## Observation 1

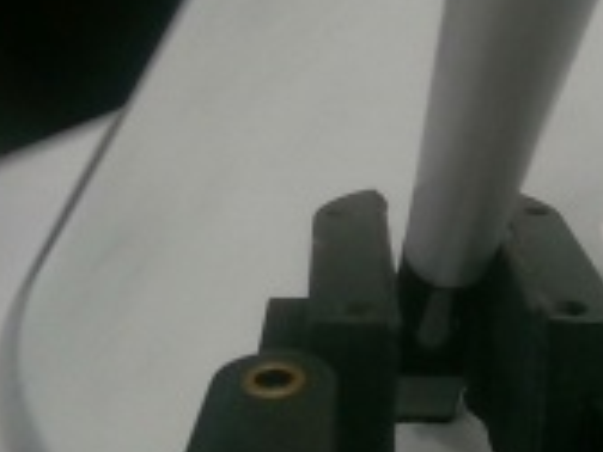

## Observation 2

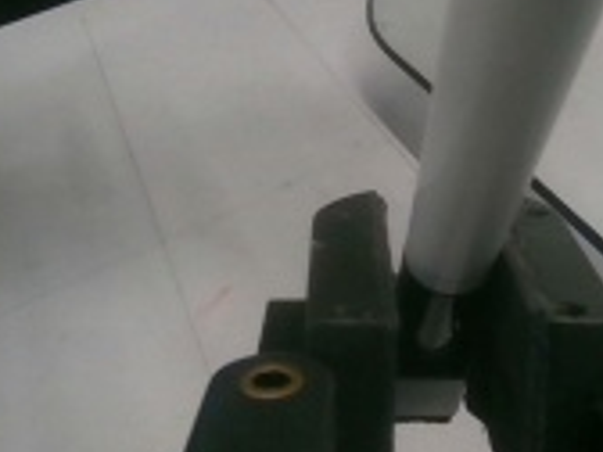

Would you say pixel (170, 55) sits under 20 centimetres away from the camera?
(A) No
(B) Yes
A
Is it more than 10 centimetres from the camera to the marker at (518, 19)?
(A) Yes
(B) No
B
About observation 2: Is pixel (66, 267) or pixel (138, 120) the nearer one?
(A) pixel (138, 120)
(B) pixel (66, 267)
B
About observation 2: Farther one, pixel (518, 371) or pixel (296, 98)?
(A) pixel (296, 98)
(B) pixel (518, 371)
A
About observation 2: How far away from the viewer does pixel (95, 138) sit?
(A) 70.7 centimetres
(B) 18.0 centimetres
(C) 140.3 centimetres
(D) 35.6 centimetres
D
